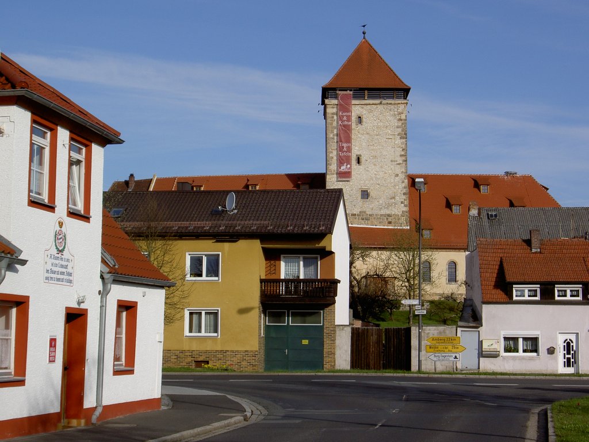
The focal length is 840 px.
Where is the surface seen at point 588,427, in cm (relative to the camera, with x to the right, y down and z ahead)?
(498, 349, 1428)

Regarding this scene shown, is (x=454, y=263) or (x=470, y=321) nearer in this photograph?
(x=470, y=321)

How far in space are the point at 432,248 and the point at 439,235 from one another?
10.8 feet

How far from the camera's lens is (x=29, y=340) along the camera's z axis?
12680 millimetres

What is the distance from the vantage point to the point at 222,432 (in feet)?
49.0

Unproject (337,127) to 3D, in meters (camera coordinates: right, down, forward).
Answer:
(3.80, -8.18, 73.81)

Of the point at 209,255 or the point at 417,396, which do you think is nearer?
the point at 417,396

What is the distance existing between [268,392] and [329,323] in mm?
15215

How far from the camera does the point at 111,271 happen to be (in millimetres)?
15547

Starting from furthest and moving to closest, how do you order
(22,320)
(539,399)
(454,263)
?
(454,263)
(539,399)
(22,320)

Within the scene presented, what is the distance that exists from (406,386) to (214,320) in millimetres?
13960

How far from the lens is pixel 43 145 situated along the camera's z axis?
43.6 feet

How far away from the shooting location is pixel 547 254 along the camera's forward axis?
42969 millimetres

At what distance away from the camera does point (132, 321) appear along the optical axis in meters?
17.0

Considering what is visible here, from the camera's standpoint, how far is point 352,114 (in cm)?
7400

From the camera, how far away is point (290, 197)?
41500 mm

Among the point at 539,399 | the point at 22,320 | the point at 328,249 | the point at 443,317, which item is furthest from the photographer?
the point at 443,317

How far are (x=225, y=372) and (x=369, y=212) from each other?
39666 millimetres

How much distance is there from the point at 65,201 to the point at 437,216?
6736 centimetres

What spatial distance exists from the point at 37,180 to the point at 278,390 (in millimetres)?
13640

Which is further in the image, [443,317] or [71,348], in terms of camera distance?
[443,317]

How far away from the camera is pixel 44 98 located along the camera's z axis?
41.2ft

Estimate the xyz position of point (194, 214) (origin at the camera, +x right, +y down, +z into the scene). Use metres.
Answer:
(-4.79, -0.29, 40.25)
